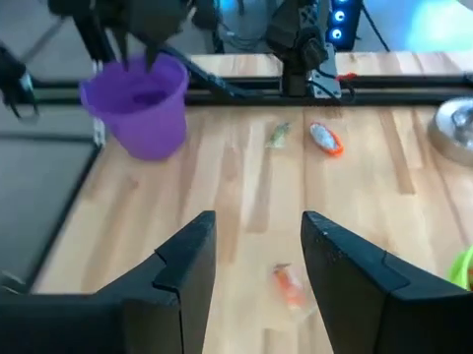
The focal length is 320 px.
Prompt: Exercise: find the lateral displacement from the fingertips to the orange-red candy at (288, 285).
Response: Right 2.2 inches.

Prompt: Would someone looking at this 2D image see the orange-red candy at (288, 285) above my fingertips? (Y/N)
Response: N.

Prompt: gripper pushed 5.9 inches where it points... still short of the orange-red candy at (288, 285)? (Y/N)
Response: Y.

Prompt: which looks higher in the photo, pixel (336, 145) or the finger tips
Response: Pixel (336, 145).

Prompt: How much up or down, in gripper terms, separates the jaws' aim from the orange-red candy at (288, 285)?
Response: Down 8.8 inches.

